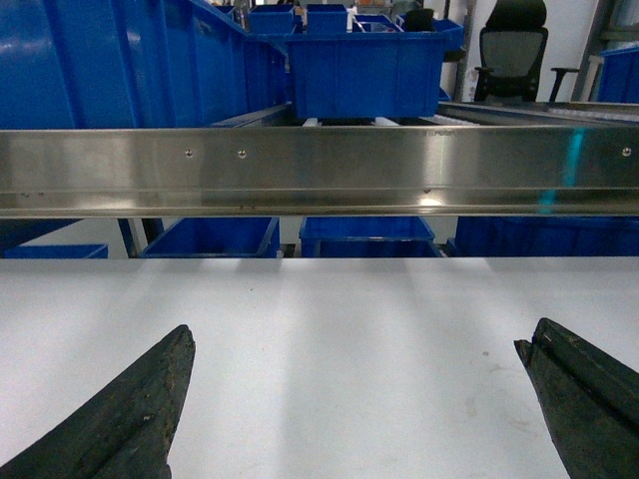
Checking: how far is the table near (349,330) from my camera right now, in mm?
423 millimetres.
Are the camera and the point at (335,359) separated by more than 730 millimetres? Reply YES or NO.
NO.
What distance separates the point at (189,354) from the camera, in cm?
9.8 centimetres.
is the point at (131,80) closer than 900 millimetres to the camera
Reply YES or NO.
YES.
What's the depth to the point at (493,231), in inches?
34.3 inches.
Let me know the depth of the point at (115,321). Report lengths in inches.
17.2 inches.
